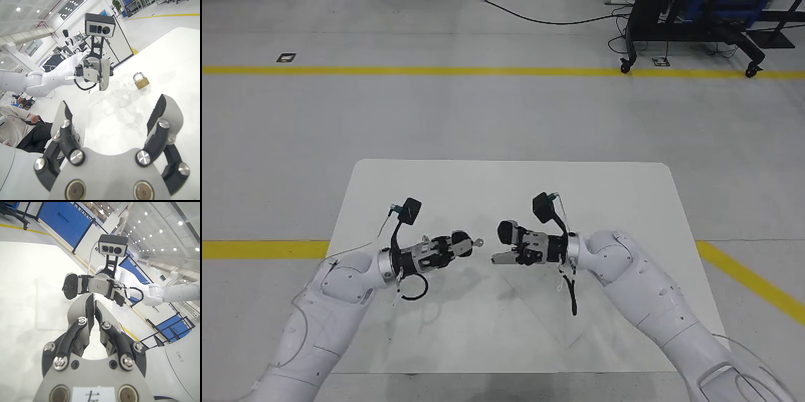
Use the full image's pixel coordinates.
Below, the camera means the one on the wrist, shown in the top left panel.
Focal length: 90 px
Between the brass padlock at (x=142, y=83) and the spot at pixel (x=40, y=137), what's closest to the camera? The brass padlock at (x=142, y=83), I think.
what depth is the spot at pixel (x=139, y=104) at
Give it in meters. That's 0.288 m.
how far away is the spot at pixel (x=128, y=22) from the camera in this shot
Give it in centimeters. I'd estimate 404.6 cm.
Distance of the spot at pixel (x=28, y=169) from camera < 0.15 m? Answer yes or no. No.
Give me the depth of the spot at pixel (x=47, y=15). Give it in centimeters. I'd say 493.7 cm.
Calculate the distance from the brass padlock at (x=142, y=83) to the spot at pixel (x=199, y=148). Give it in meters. The distance is about 0.233 m.
